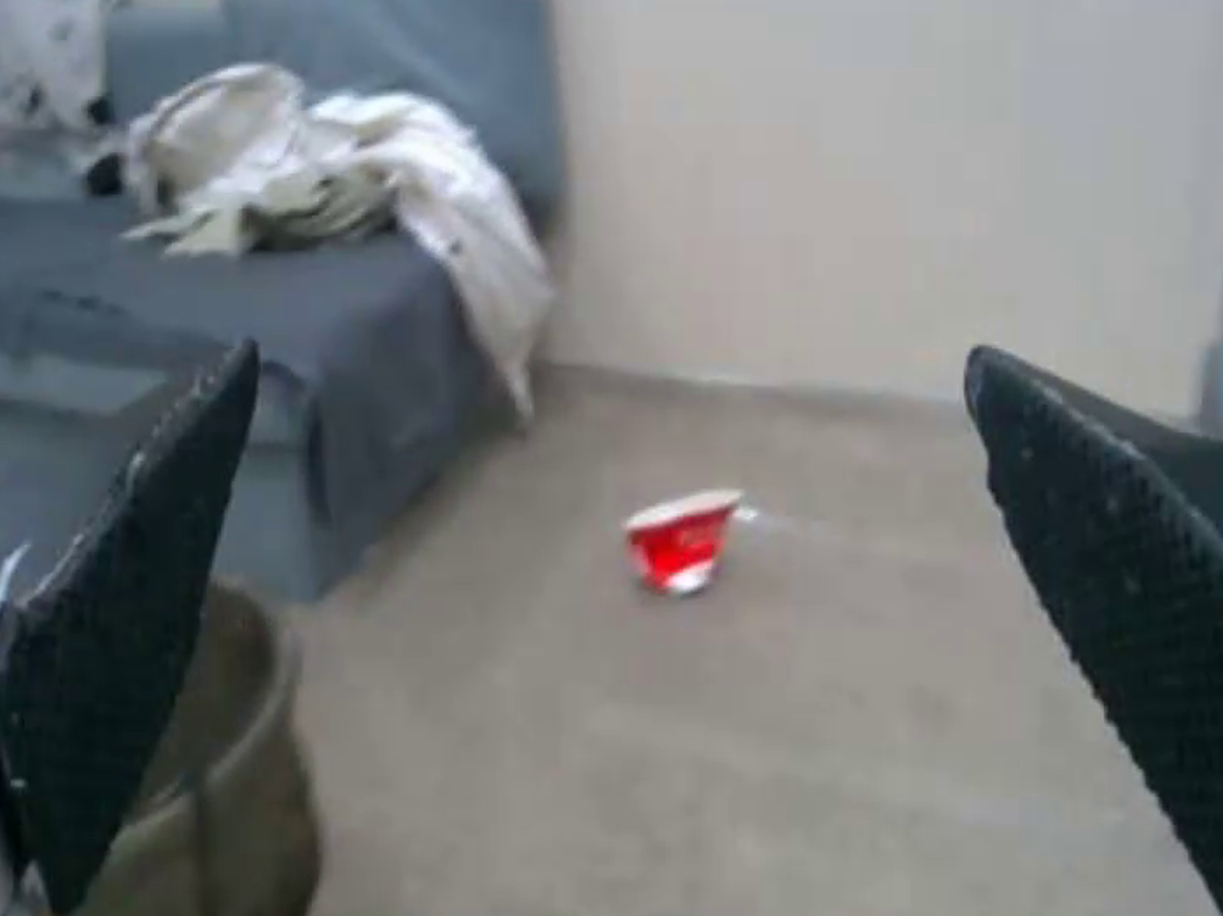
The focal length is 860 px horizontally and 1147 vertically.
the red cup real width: 12.4 cm.
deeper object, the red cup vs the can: The red cup.
